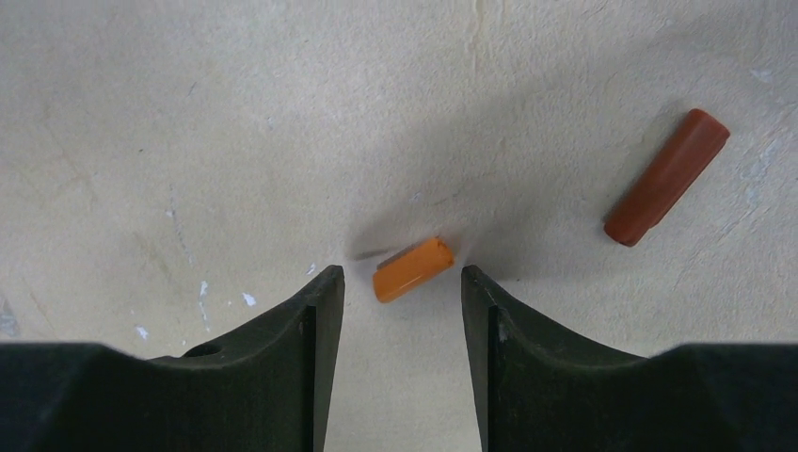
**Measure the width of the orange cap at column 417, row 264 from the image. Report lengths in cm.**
Looks like 1.3 cm.

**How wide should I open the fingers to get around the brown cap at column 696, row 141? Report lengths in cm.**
It measures about 1.2 cm.

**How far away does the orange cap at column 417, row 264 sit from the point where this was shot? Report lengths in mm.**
It's about 147 mm away.

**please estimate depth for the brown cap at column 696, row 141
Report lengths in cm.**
It's 10.8 cm away.

